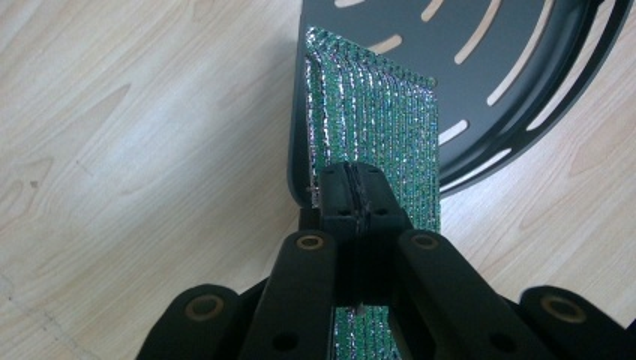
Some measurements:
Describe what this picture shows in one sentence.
A black gripper holds a sparkly green ribbed pad over a dark slotted tray on a light wood-grain surface.

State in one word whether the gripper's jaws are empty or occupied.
Occupied

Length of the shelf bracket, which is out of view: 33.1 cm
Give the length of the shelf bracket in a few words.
33.1 cm

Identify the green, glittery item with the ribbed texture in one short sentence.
It looks like a scouring pad.

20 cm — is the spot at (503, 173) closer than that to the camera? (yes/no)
no

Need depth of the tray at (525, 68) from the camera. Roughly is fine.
25 cm

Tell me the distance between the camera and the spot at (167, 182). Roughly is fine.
23 cm

